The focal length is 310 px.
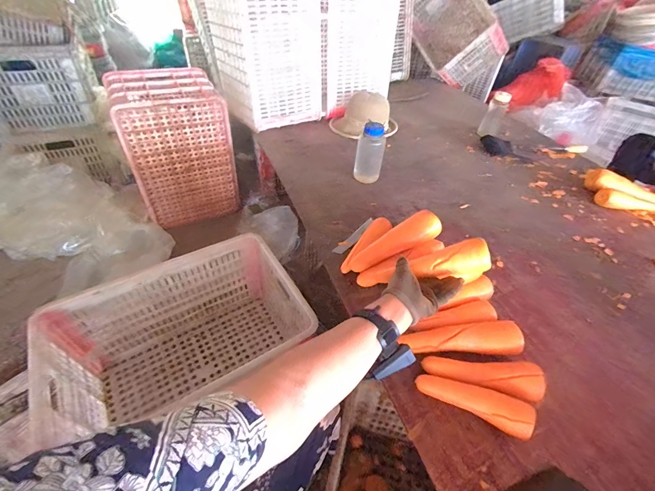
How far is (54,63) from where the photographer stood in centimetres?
104.2

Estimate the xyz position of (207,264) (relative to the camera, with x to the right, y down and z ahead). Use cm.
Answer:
(-32.0, 5.1, 83.5)

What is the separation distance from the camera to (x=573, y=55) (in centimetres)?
200.2

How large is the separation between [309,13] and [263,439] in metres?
1.225

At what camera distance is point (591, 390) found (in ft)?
1.821

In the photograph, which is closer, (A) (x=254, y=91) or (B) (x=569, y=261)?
(B) (x=569, y=261)

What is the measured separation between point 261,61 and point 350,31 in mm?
347

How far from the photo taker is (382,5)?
110.4 centimetres

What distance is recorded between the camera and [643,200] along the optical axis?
0.953 metres

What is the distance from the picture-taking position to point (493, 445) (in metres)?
0.484

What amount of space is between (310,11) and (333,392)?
117.4 cm

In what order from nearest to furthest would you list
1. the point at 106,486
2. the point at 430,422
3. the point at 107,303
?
the point at 106,486, the point at 430,422, the point at 107,303

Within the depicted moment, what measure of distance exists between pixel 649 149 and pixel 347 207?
1.211m

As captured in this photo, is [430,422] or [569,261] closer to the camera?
[430,422]

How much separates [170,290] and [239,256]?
0.195 m

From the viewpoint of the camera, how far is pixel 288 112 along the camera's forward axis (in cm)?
119.5

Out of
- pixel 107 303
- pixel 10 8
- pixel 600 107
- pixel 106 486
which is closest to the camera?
pixel 106 486

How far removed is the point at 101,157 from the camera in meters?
1.294

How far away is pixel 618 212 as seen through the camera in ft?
3.091

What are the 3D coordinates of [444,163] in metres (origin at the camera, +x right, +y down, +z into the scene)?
(0.410, -0.289, 1.081)

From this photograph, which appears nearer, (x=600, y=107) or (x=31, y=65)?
(x=31, y=65)

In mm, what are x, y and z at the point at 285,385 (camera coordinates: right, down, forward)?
(-46, 154, 346)

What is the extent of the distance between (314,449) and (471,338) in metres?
0.327
